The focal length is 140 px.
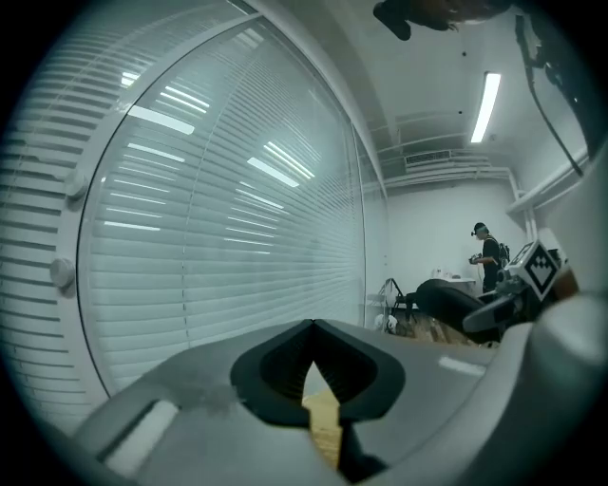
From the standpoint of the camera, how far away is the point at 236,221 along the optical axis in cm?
26.0

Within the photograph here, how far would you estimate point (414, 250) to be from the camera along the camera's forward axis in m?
2.71

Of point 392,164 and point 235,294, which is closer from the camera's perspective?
point 235,294

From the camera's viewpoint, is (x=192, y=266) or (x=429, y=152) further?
(x=429, y=152)

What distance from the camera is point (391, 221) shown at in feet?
9.83

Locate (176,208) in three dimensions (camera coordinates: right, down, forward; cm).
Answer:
(-20.2, -5.9, 17.1)

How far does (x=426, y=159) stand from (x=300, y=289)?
3.74 metres

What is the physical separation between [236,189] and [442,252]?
3655 mm

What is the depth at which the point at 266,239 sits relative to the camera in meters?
0.32

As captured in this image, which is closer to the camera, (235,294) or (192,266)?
(192,266)

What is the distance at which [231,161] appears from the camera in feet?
0.80

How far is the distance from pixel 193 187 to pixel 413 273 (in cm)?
358.5

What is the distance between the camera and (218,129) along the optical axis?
0.694 feet

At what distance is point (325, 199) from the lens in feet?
1.87

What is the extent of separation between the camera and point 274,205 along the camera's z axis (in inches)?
13.48

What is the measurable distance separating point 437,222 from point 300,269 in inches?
138.26

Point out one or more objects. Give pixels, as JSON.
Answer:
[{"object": "case", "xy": [448, 303]}, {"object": "person", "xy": [486, 255]}]

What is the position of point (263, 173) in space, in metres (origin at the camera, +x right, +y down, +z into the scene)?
(-0.107, -0.176, 0.315)
